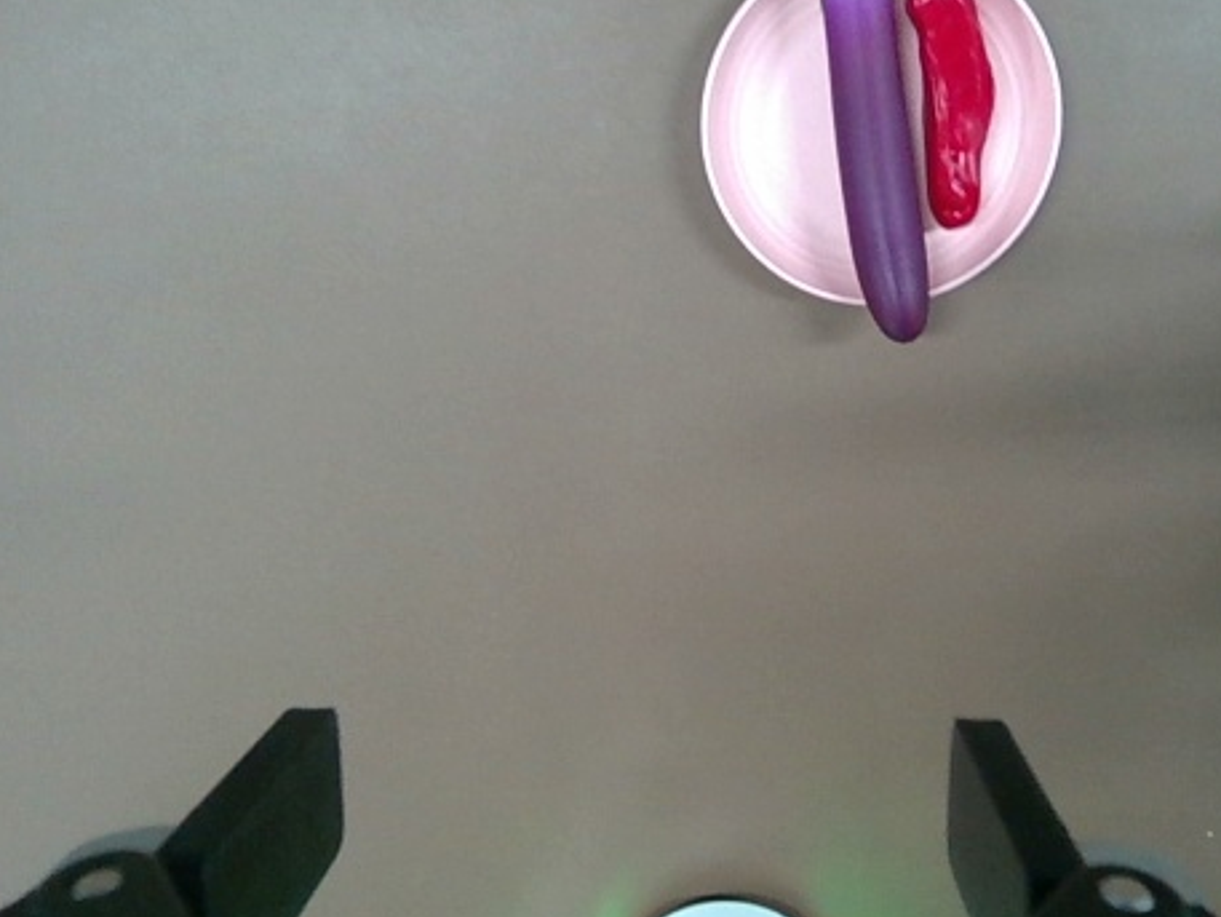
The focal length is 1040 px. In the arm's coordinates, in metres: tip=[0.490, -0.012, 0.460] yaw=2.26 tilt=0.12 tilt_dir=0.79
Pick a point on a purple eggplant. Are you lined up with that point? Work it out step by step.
Purple eggplant: pixel (858, 17)
Where the gripper would land: (683, 335)
Offset right in the picture ~ 0.093 m
Offset up in the picture ~ 0.170 m
Picture right, in the arm's axes = (cos(yaw), sin(yaw)) = (cos(2.26), sin(2.26)) = (-0.636, 0.772)
Picture up, in the arm's axes = (-sin(yaw), cos(yaw)) = (-0.772, -0.636)
Move = offset right * picture right + offset up * picture up = 0.093 * (-0.636, 0.772) + 0.170 * (-0.772, -0.636) = (-0.190, -0.036) m
Target = tip + move = (0.490, -0.012) + (-0.190, -0.036) = (0.300, -0.048) m
Distance to move = sqrt((-0.190)**2 + (-0.036)**2) = 0.193 m
Lined up (within 0.02 m)? 0.193 >= 0.02, so no
